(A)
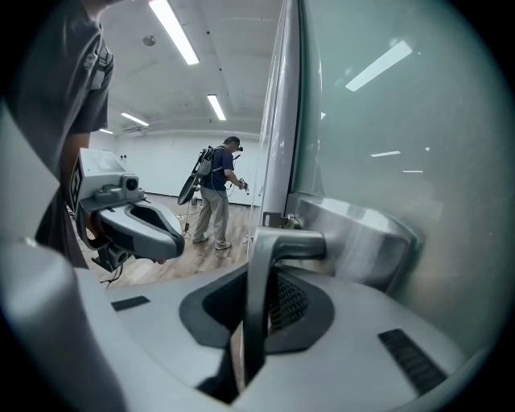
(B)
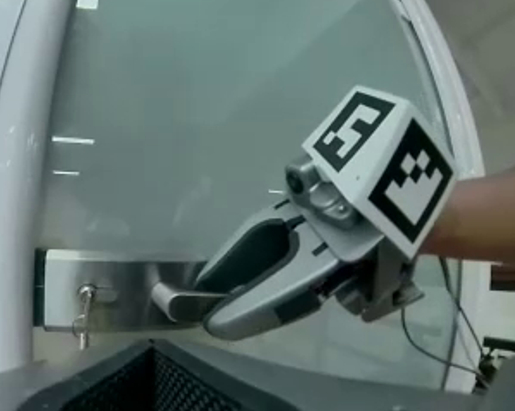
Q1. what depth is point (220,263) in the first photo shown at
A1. 5.2 ft.

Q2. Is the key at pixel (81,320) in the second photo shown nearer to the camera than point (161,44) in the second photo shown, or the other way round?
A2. The key at pixel (81,320) in the second photo shown.

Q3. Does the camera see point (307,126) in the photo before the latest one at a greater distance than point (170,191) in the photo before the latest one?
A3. Nope.

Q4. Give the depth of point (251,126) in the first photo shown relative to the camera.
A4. 13.5 ft.

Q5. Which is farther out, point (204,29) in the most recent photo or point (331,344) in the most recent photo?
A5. Point (331,344) in the most recent photo.

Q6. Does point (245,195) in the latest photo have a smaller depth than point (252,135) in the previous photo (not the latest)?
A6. Yep.

